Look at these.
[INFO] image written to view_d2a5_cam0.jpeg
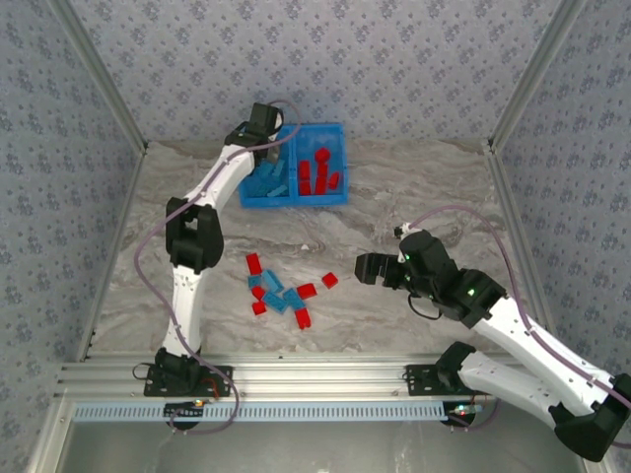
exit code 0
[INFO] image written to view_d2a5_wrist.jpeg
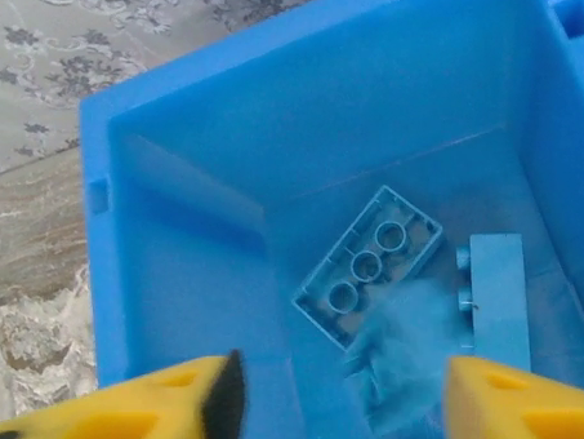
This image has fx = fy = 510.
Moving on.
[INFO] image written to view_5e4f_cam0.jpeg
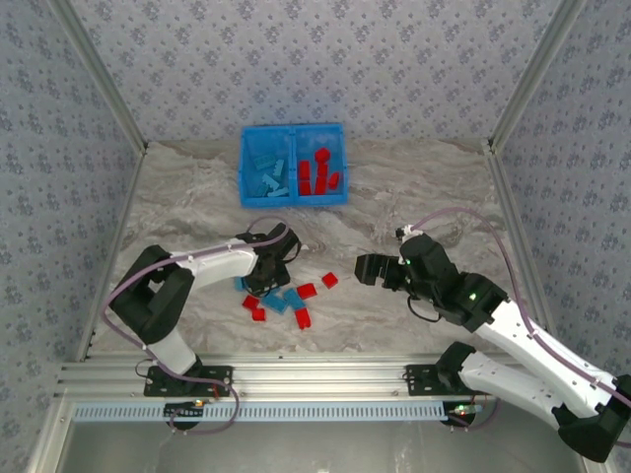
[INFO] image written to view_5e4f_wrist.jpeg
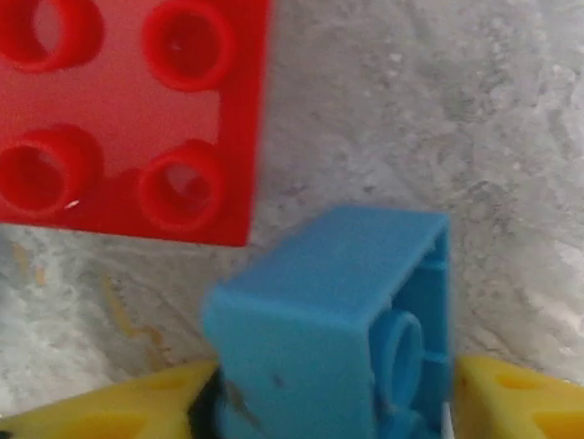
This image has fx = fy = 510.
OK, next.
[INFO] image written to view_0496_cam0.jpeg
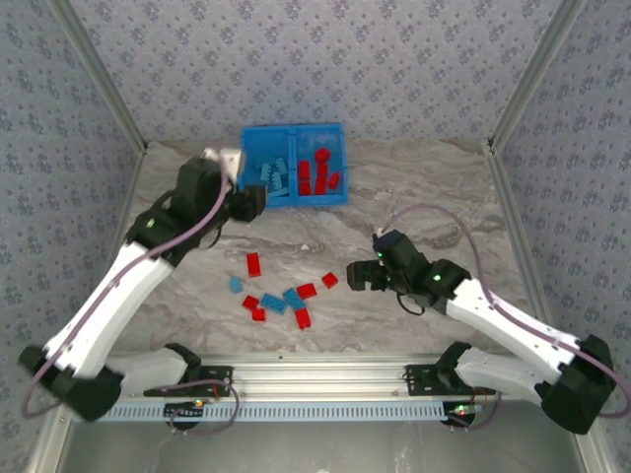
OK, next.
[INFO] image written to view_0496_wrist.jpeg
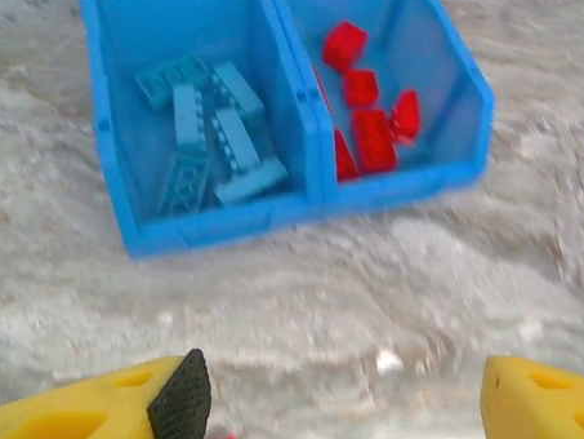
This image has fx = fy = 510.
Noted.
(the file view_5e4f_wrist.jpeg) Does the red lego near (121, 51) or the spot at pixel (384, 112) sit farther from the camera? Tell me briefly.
My answer is the spot at pixel (384, 112).
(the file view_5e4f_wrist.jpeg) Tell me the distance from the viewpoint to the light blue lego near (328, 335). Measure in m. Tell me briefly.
Looks like 0.05 m.
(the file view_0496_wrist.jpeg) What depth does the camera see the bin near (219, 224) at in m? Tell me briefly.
Its depth is about 0.39 m.
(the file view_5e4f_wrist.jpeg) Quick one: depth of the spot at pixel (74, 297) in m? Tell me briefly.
It's about 0.09 m away.
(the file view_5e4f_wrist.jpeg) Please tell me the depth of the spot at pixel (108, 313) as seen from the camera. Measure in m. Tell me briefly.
Its depth is about 0.09 m.
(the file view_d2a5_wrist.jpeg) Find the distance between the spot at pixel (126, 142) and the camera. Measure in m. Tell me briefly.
Maybe 0.17 m.
